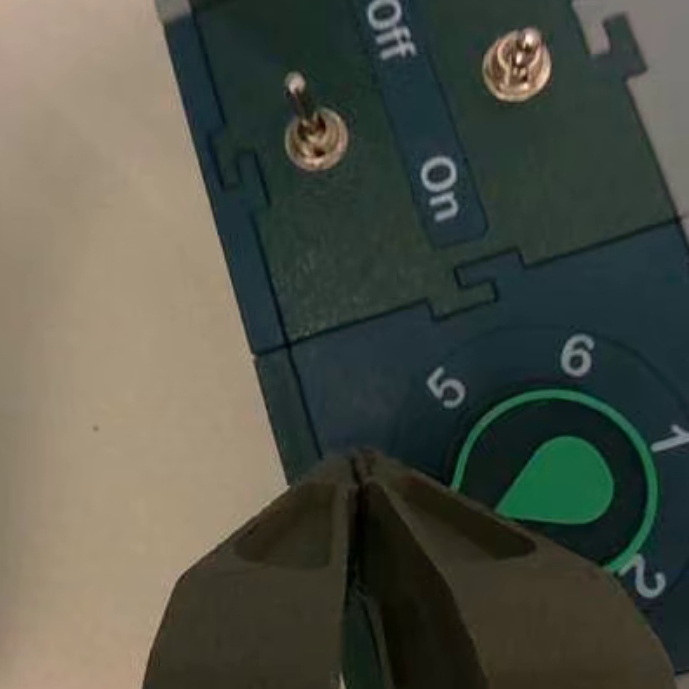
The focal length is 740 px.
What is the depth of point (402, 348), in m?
0.183
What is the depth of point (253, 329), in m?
0.192
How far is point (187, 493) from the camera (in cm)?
28.0
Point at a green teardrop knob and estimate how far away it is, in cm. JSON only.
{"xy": [557, 482], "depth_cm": 15.4}
